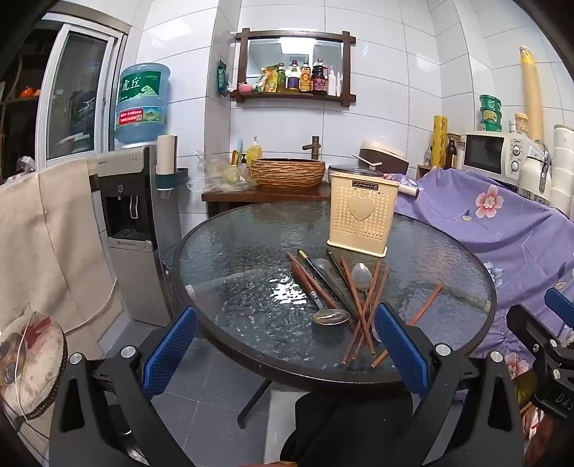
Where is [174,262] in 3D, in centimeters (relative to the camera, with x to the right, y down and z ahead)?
(-22.3, 4.0, 39.5)

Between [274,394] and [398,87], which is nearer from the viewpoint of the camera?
[274,394]

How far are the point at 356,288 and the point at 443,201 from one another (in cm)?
87.9

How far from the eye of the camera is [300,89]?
108.3 cm

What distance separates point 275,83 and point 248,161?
0.52 meters

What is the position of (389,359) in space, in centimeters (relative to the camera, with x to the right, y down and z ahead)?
(11.7, 13.3, 20.4)

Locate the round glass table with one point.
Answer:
(229, 252)

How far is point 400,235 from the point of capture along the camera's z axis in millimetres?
569

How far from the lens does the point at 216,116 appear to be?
1011 millimetres

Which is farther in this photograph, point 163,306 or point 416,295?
point 163,306

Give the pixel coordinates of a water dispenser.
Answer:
(128, 214)

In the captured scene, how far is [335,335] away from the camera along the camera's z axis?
246 mm

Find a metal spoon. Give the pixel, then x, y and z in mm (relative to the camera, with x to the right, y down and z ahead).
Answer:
[329, 317], at (52, 92, 253)

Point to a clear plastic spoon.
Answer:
(361,274)

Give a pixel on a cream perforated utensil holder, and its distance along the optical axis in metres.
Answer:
(363, 214), 0.423 metres

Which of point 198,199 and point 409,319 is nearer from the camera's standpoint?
point 409,319

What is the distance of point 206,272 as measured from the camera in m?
0.37

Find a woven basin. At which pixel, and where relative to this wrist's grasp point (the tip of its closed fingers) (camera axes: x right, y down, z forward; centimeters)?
[287, 174], offset (0.2, -33.5, 83.0)

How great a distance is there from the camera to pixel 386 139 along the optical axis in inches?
48.79

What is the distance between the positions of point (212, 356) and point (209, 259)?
0.75 meters

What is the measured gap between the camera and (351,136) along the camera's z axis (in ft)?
4.12

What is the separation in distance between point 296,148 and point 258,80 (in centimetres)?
51.1

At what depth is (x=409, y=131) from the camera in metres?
1.20
